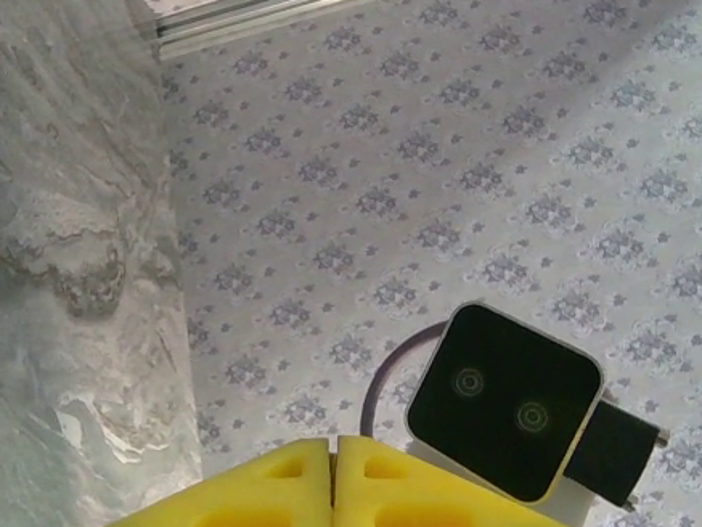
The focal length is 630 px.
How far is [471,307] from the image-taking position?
0.577ft

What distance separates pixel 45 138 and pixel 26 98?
0.034 metres

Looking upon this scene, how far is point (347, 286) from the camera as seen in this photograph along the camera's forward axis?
0.762 meters

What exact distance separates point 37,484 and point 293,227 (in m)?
0.452

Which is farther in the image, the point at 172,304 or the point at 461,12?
the point at 461,12

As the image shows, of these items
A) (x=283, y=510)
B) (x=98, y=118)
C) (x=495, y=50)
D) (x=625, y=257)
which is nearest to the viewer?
(x=283, y=510)

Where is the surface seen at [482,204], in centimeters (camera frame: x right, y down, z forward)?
(15.6, -7.0, 75.6)

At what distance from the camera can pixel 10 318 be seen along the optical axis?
0.402 metres

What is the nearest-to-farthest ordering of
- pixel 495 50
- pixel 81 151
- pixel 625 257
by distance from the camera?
pixel 81 151
pixel 625 257
pixel 495 50

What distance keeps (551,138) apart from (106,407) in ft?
1.870

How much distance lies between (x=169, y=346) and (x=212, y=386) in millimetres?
145

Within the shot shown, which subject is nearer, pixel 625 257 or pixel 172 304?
pixel 172 304

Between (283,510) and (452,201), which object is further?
(452,201)

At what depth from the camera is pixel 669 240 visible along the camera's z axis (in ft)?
2.337

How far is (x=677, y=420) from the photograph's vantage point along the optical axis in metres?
0.676

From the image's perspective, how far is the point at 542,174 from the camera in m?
0.751

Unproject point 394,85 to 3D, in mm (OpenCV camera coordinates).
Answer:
(55, -228, 804)

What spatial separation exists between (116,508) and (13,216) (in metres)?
0.234

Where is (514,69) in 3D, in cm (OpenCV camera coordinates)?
(20.3, -24.0, 78.2)

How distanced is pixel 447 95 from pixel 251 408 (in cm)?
45.3

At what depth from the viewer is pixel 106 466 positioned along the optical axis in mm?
479

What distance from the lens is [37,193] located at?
45.6cm

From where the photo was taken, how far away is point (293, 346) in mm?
757
